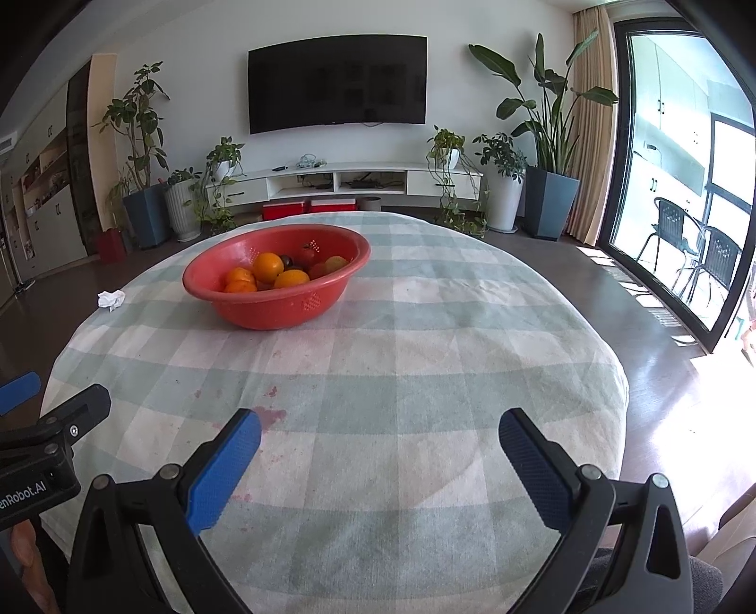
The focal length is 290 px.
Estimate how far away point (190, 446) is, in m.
0.161
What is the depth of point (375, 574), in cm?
10.6
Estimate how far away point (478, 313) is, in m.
0.290
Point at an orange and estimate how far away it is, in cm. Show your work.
Position in the image: (289, 278)
Endpoints: (275, 282), (307, 274)
Size in pixels = √((307 − 275)² + (282 − 274)²) = 33 px
Actual size ≈ 3.3 cm
Distance from the camera = focal length × actual size ÷ size in pixels = 290 × 3.3 ÷ 33 = 29.0 cm
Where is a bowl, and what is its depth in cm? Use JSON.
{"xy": [263, 310], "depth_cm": 22.2}
